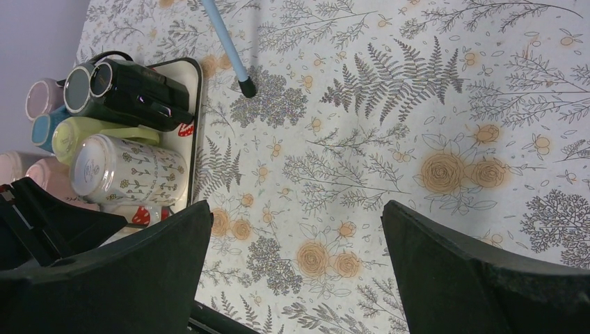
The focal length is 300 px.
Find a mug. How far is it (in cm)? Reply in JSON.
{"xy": [126, 172], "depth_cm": 36.4}
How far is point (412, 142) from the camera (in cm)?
32.2
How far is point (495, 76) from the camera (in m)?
0.297
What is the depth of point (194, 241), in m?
0.126
